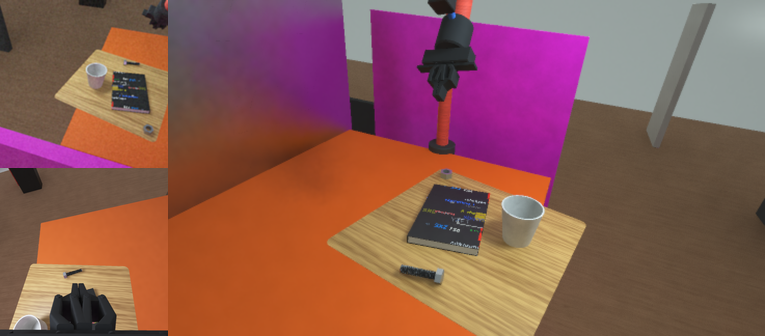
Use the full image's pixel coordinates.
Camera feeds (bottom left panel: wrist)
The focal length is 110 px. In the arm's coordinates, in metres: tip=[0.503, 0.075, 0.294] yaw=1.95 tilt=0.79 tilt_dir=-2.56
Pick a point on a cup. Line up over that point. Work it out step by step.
Cup: pixel (30, 323)
Where the gripper would land if lowered vertically: (90, 310)
Error right in the image ≈ -0.206 m
Error up in the image ≈ -0.036 m
Image right, in the arm's axes = (cos(yaw), sin(yaw)) = (cos(1.95), sin(1.95)) = (-0.370, 0.929)
Image up, in the arm's axes = (-sin(yaw), cos(yaw)) = (-0.929, -0.370)
Move = error right × image right + error up × image up = -0.206 × (-0.370, 0.929) + (-0.036) × (-0.929, -0.370) = (0.110, -0.178) m
New position = tip + move = (0.503, 0.075) + (0.110, -0.178) = (0.613, -0.103) m
Length of the move = √(0.110² + (-0.178)²) = 0.209 m
Lined up before the move (within 0.02 m)? 0.209 ≥ 0.02, so no
